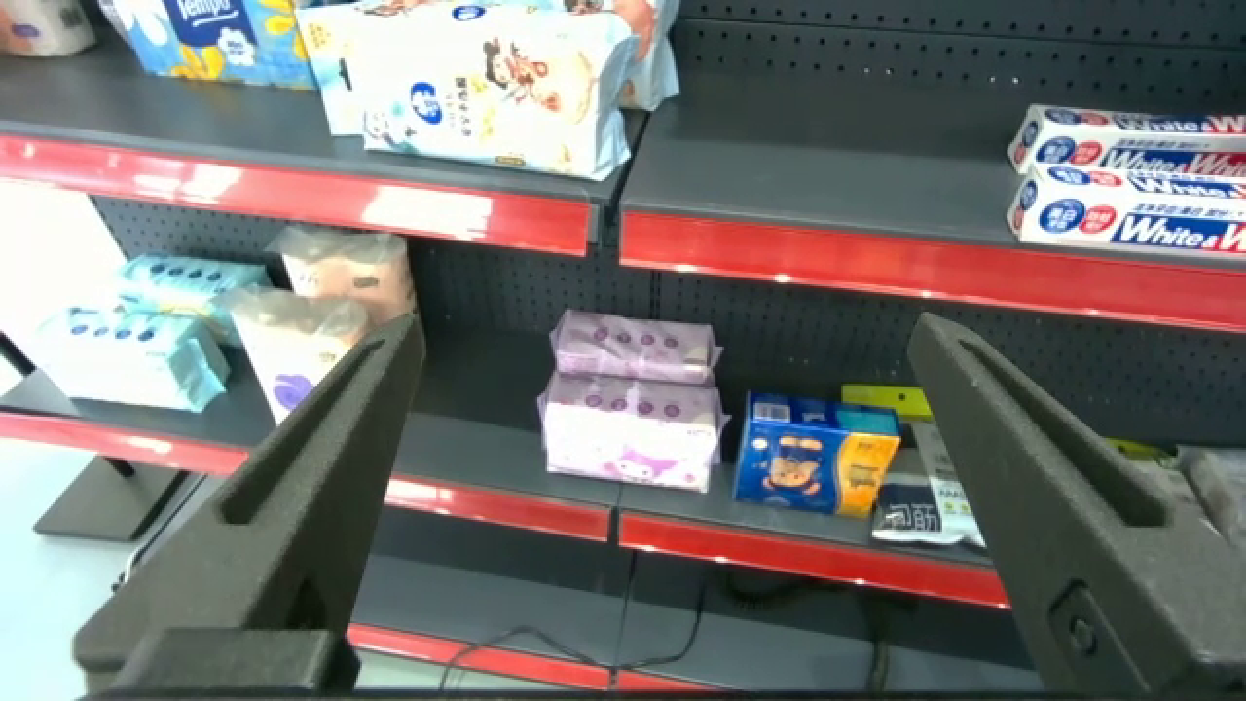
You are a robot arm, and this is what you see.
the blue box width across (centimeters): 16.3
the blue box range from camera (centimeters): 69.1
